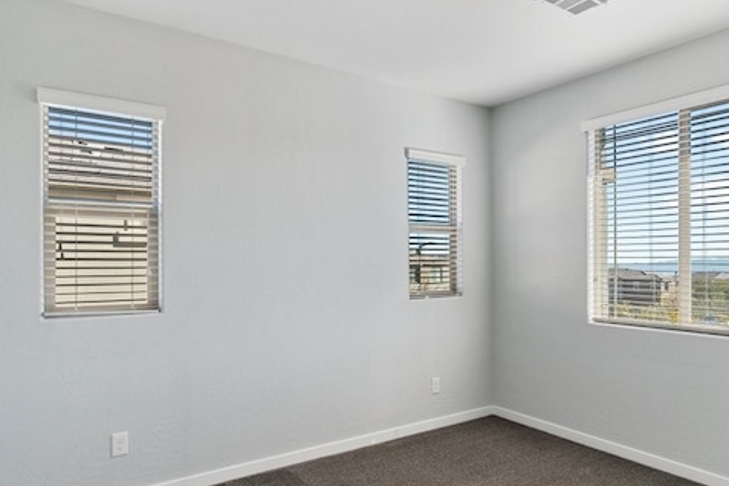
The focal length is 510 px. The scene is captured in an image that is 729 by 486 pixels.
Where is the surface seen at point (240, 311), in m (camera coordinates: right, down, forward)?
(-0.79, 0.43, 3.18)

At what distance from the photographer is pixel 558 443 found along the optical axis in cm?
377

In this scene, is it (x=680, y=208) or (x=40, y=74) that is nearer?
(x=40, y=74)

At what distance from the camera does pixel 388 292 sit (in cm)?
390

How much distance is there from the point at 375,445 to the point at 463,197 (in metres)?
2.16

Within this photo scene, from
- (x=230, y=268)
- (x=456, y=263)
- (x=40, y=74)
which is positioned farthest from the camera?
(x=456, y=263)

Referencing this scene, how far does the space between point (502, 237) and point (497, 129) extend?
959 mm

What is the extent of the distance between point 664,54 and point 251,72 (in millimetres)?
2675

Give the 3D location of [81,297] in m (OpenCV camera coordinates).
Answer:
(-1.53, 0.30, 2.71)

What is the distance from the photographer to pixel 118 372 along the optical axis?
2.76 meters

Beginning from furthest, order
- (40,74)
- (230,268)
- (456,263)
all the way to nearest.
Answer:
(456,263), (230,268), (40,74)

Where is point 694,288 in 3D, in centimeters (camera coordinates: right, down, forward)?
(211, 29, 326)

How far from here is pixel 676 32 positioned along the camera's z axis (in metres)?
3.16

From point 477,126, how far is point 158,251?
2916mm

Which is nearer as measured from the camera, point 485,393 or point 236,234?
point 236,234

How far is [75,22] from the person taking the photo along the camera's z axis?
9.02 feet

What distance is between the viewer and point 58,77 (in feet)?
8.80

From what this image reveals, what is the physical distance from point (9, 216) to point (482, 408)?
3.77m

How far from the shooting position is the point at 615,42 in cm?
327

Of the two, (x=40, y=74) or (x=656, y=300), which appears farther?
(x=656, y=300)

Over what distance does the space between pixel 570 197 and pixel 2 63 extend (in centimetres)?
370

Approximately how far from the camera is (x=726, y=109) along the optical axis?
3.14m

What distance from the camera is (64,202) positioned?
2.70m
